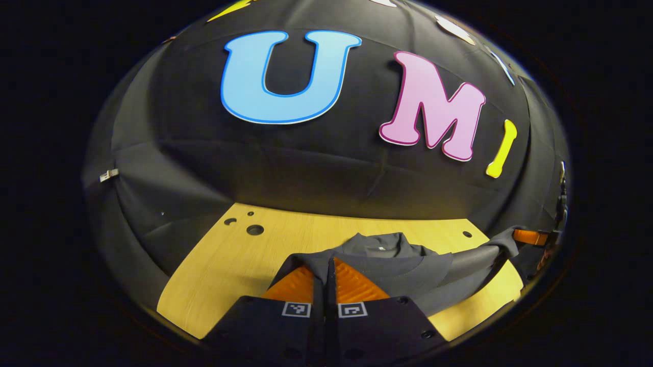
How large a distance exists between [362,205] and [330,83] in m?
0.425

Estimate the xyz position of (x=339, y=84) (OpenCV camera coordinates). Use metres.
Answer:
(0.030, -0.261, 0.297)

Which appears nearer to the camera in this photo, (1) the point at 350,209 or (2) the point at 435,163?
(2) the point at 435,163

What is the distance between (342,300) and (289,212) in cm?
52.1

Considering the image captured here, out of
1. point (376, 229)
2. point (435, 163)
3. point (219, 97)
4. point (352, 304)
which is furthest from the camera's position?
point (376, 229)

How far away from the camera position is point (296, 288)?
8.4 centimetres

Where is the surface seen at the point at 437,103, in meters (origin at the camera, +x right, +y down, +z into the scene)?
(0.299, -0.255, 0.305)

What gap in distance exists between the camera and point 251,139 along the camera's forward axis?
370 millimetres

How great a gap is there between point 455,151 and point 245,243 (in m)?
0.700

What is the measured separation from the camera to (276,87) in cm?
28.9

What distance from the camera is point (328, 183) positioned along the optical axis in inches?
18.73

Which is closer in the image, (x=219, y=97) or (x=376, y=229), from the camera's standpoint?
(x=219, y=97)

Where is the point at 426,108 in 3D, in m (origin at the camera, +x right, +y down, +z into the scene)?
(0.261, -0.231, 0.319)

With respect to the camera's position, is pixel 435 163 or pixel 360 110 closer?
pixel 360 110

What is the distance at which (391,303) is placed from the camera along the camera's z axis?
0.197ft

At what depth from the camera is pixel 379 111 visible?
1.112 feet

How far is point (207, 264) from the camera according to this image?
284mm

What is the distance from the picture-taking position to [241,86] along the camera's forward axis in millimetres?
271

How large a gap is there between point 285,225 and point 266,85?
0.457m

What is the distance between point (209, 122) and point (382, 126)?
446mm

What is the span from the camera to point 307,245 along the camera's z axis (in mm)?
430

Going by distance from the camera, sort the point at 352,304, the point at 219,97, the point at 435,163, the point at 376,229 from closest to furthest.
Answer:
the point at 352,304 → the point at 219,97 → the point at 435,163 → the point at 376,229

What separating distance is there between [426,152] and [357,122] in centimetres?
22.6
